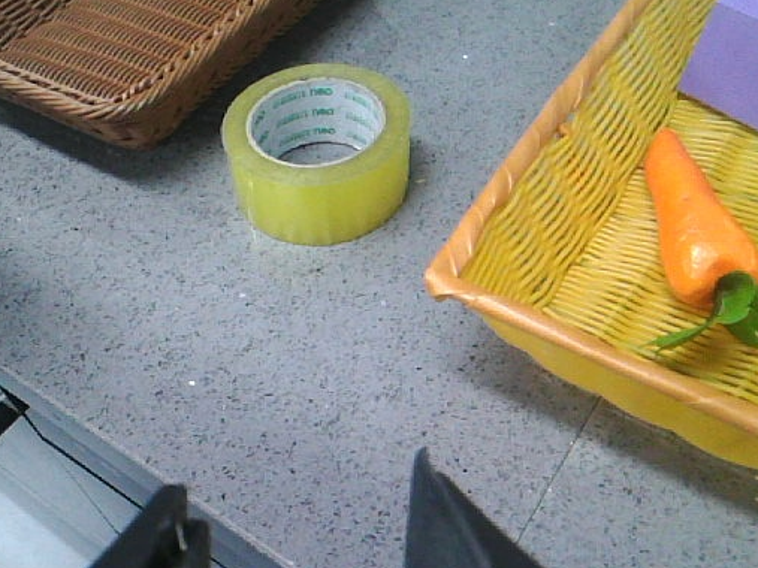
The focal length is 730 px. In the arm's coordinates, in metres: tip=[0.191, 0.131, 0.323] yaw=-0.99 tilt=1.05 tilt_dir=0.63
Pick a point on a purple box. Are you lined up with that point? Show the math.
Purple box: pixel (730, 66)
Where the gripper would land, going straight down: below the picture
Gap right in the picture ≈ 0.239 m
Gap up in the picture ≈ 0.339 m
Picture right, in the arm's axes = (cos(yaw), sin(yaw)) = (cos(-0.99), sin(-0.99)) = (0.549, -0.836)
Picture up, in the arm's axes = (-sin(yaw), cos(yaw)) = (0.836, 0.549)
Move = gap right × picture right + gap up × picture up = 0.239 × (0.549, -0.836) + 0.339 × (0.836, 0.549) = (0.415, -0.014) m
Goal = tip + move = (0.191, 0.131) + (0.415, -0.014) = (0.606, 0.117) m
Distance to move = √(0.415² + (-0.014)²) = 0.415 m
Lined up (within 0.02 m)? 0.415 ≥ 0.02, so no
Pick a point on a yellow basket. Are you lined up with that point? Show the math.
Yellow basket: pixel (550, 253)
Where the gripper would land, going straight down: below the picture
Gap right in the picture ≈ 0.113 m
Gap up in the picture ≈ 0.218 m
Picture right, in the arm's axes = (cos(yaw), sin(yaw)) = (cos(-0.99), sin(-0.99)) = (0.549, -0.836)
Picture up, in the arm's axes = (-sin(yaw), cos(yaw)) = (0.836, 0.549)
Move = gap right × picture right + gap up × picture up = 0.113 × (0.549, -0.836) + 0.218 × (0.836, 0.549) = (0.244, 0.025) m
Goal = tip + move = (0.191, 0.131) + (0.244, 0.025) = (0.435, 0.156) m
Distance to move = √(0.244² + 0.025²) = 0.245 m
Lined up (within 0.02 m)? 0.245 ≥ 0.02, so no
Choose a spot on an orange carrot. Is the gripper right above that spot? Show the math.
Orange carrot: pixel (703, 244)
Where the gripper would land, going straight down: below the picture
Gap right in the picture ≈ 0.174 m
Gap up in the picture ≈ 0.198 m
Picture right, in the arm's axes = (cos(yaw), sin(yaw)) = (cos(-0.99), sin(-0.99)) = (0.549, -0.836)
Picture up, in the arm's axes = (-sin(yaw), cos(yaw)) = (0.836, 0.549)
Move = gap right × picture right + gap up × picture up = 0.174 × (0.549, -0.836) + 0.198 × (0.836, 0.549) = (0.261, -0.037) m
Goal = tip + move = (0.191, 0.131) + (0.261, -0.037) = (0.452, 0.094) m
Distance to move = √(0.261² + (-0.037)²) = 0.264 m
Lined up (within 0.02 m)? 0.264 ≥ 0.02, so no
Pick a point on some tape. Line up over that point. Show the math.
Tape: pixel (320, 204)
Where the gripper would land, going straight down: below the picture
Gap right in the picture ≈ -0.001 m
Gap up in the picture ≈ 0.268 m
Picture right, in the arm's axes = (cos(yaw), sin(yaw)) = (cos(-0.99), sin(-0.99)) = (0.549, -0.836)
Picture up, in the arm's axes = (-sin(yaw), cos(yaw)) = (0.836, 0.549)
Move = gap right × picture right + gap up × picture up = -0.001 × (0.549, -0.836) + 0.268 × (0.836, 0.549) = (0.223, 0.148) m
Goal = tip + move = (0.191, 0.131) + (0.223, 0.148) = (0.414, 0.279) m
Distance to move = √(0.223² + 0.148²) = 0.268 m
Lined up already (within 0.02 m)? 0.268 ≥ 0.02, so no
